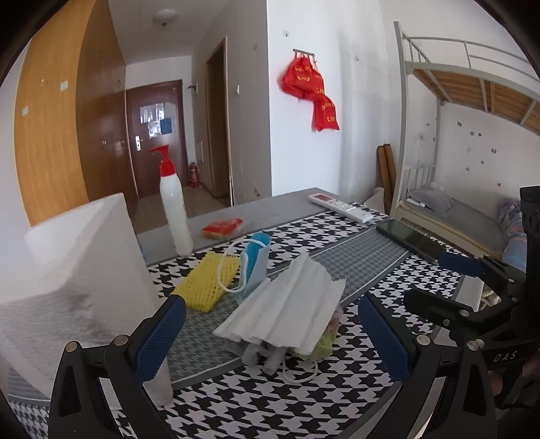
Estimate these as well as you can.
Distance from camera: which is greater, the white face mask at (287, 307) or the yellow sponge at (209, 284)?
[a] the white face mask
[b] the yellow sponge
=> [b]
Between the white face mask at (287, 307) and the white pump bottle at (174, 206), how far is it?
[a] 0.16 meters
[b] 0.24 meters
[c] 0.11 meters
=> [b]
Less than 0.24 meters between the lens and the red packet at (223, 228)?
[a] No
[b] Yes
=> [a]
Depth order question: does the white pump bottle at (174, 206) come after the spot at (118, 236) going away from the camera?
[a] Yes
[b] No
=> [a]
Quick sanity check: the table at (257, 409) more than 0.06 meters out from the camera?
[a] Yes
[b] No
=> [a]
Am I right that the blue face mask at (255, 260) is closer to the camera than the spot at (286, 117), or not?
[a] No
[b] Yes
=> [b]
